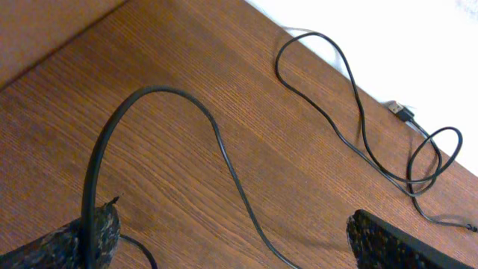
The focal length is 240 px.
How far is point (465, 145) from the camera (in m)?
0.294
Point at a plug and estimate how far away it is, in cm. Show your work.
Pixel: (402, 112)
Opposite edges: (392, 103), (410, 119)
Span in pixels = √((410 − 392)² + (119 − 103)²) = 24 px
True span ≈ 3.1 cm
Distance = focal length × true span ÷ span in pixels = 240 × 3.1 ÷ 24 = 31.0 cm
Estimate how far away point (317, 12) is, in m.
0.266
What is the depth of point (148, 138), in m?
0.214
